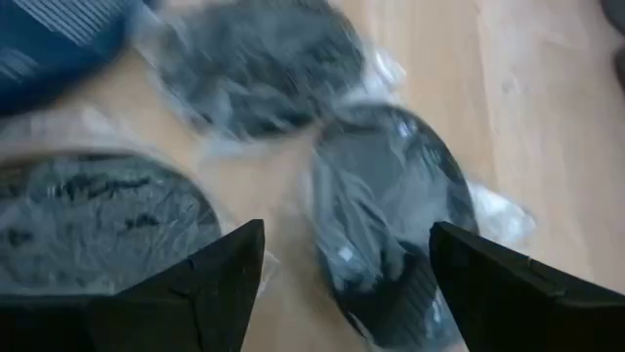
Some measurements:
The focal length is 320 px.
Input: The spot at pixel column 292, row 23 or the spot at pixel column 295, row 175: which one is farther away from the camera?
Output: the spot at pixel column 292, row 23
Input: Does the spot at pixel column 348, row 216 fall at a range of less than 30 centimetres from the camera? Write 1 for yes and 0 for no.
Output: 1
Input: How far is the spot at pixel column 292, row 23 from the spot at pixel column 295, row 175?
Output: 7.7 centimetres
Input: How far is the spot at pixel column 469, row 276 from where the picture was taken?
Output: 7.9 centimetres
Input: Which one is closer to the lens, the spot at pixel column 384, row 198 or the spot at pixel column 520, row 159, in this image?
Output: the spot at pixel column 384, row 198
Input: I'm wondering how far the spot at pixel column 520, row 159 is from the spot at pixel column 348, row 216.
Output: 11.3 centimetres
